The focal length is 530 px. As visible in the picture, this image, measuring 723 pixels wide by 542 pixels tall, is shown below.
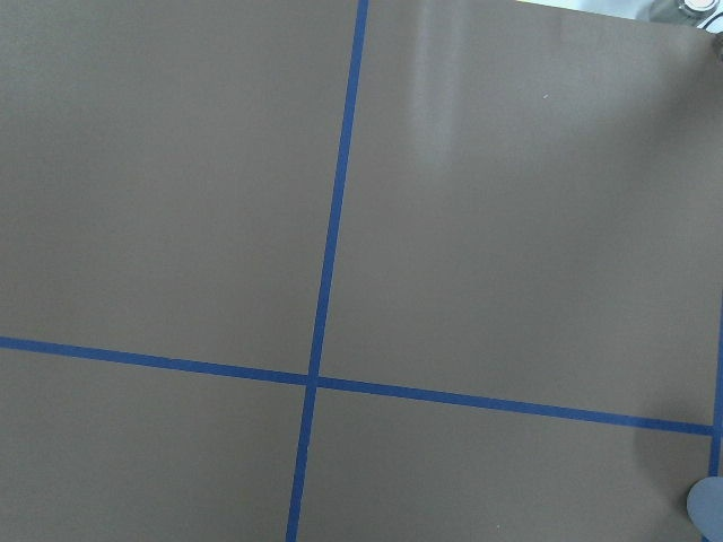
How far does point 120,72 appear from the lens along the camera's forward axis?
502mm

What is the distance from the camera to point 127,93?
501mm

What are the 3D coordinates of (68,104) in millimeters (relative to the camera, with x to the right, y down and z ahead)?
(-279, -161, 497)

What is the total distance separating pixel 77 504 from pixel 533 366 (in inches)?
17.54

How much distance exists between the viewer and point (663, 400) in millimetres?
514

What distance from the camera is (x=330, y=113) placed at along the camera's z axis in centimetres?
51.1

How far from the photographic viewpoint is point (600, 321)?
51.4 cm

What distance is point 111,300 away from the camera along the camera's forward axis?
19.32 inches

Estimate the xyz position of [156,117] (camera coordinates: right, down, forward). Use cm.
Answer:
(-19.6, -14.9, 50.1)

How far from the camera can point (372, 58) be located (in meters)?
0.516

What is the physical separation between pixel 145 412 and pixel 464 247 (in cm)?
33.9

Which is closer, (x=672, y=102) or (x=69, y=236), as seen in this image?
(x=69, y=236)

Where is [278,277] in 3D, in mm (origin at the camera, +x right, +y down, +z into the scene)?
(-80, 3, 500)

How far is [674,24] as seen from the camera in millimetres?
536

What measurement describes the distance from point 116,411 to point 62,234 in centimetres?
17.3

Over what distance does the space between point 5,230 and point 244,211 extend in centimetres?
22.2

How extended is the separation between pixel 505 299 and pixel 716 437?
25.1 cm

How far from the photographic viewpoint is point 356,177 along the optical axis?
0.509 metres

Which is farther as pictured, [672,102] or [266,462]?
[672,102]

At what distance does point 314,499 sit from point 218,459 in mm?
97

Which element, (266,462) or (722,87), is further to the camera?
(722,87)
